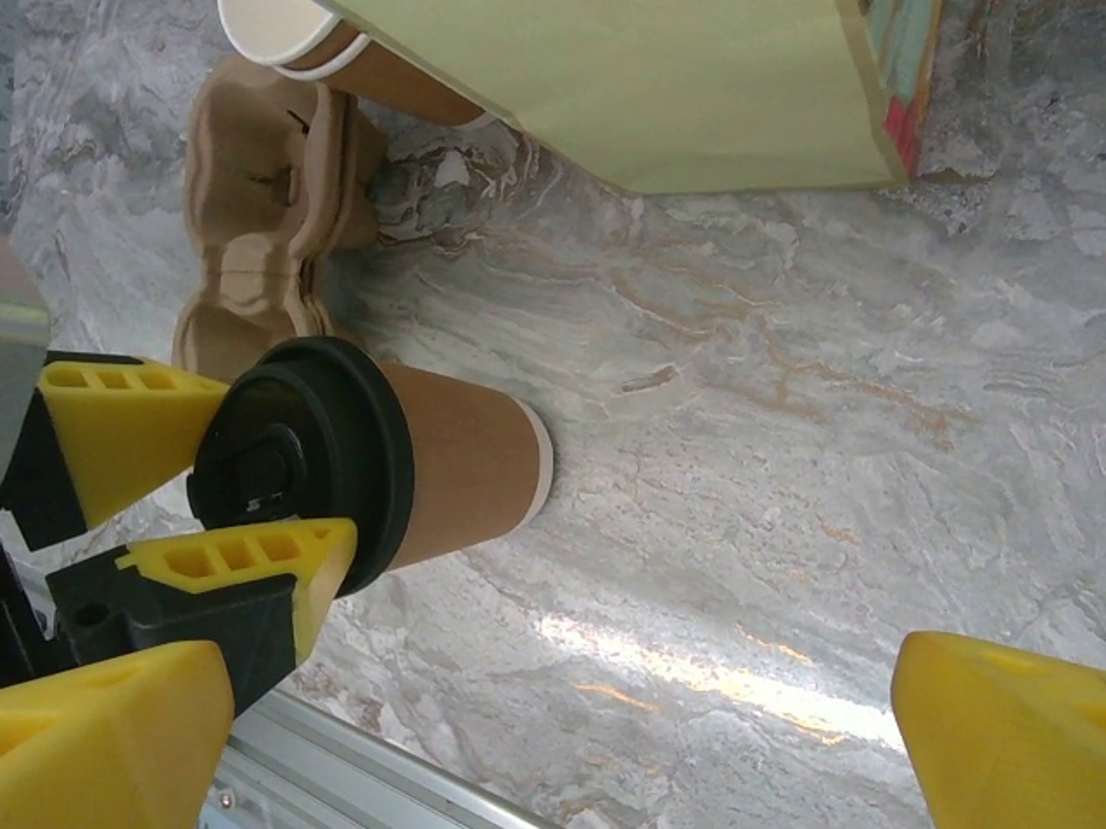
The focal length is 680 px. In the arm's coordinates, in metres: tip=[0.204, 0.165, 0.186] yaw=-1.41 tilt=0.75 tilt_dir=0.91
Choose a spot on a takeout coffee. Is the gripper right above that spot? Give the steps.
Takeout coffee: at (441, 456)
Going straight down, the gripper lands at: (821, 541)
Error right in the picture ≈ -0.102 m
Error up in the picture ≈ 0.033 m
Picture right, in the arm's axes = (cos(yaw), sin(yaw)) = (cos(-1.41), sin(-1.41)) = (0.160, -0.987)
Picture up, in the arm's axes = (-sin(yaw), cos(yaw)) = (0.987, 0.160)
Move = error right * picture right + error up * picture up = -0.102 * (0.160, -0.987) + 0.033 * (0.987, 0.160) = (0.016, 0.106) m
Target = tip + move = (0.204, 0.165) + (0.016, 0.106) = (0.220, 0.271) m
Length of the move = sqrt(0.016^2 + 0.106^2) = 0.107 m
Lined up (within 0.02 m)? 0.107 >= 0.02, so no
